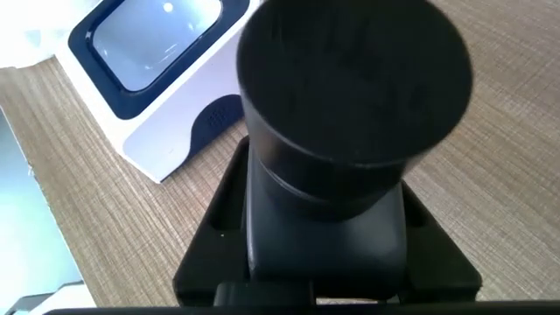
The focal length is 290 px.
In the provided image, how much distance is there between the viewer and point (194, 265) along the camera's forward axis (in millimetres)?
72

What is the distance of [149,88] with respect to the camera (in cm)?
14.2

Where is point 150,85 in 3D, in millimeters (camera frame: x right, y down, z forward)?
(-64, -35, 142)

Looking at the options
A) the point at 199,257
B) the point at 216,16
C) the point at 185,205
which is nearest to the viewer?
the point at 199,257

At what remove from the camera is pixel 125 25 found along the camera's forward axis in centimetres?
16.3

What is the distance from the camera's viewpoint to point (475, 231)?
15.1 cm

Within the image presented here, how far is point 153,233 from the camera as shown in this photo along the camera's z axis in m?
0.18

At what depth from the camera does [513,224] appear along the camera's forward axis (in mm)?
150

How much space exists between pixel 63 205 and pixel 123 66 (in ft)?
0.37

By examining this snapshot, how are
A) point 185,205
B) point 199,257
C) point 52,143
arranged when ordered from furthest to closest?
point 52,143 → point 185,205 → point 199,257

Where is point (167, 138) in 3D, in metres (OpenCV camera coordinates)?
(-0.062, -0.009, 0.158)

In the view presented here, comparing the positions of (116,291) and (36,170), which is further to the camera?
(36,170)

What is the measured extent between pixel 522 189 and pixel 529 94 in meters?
0.06

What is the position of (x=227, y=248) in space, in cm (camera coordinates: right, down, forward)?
(-1.4, 2.5, 7.7)

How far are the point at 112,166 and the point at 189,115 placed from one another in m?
0.09

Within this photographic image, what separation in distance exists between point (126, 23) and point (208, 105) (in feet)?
0.22

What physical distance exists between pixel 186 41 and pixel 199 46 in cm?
1.1

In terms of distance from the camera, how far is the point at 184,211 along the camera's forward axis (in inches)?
7.08

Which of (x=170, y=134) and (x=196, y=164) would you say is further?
(x=196, y=164)

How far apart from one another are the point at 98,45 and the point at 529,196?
0.25 meters

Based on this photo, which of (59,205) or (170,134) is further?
(59,205)

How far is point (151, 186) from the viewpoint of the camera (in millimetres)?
190

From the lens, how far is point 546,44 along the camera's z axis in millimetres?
187
